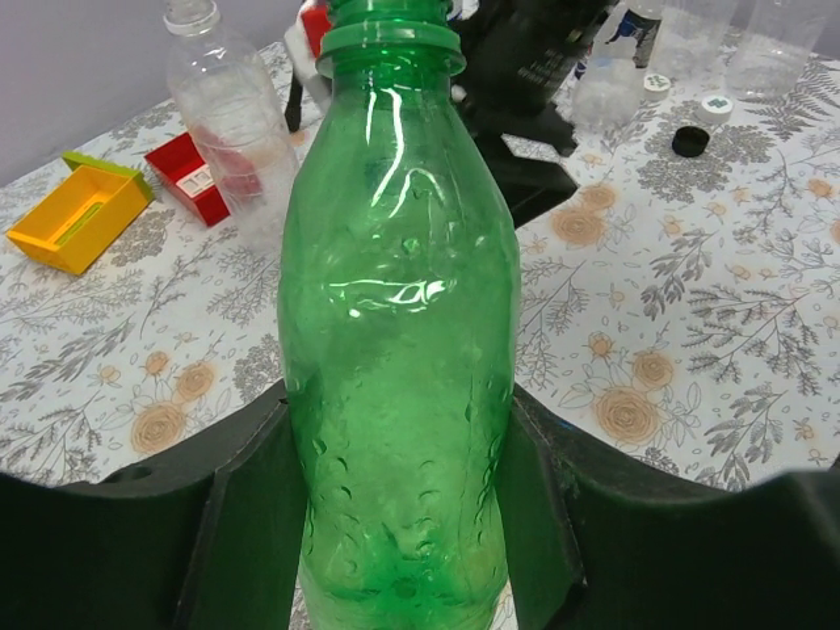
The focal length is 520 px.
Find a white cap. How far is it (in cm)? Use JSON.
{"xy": [715, 108], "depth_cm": 49.3}
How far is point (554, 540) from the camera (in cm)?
8.0
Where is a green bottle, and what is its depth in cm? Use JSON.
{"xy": [398, 309], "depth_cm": 9.6}
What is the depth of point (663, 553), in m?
0.049
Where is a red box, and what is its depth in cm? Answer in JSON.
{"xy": [176, 160], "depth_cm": 51.0}
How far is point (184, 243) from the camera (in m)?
0.465
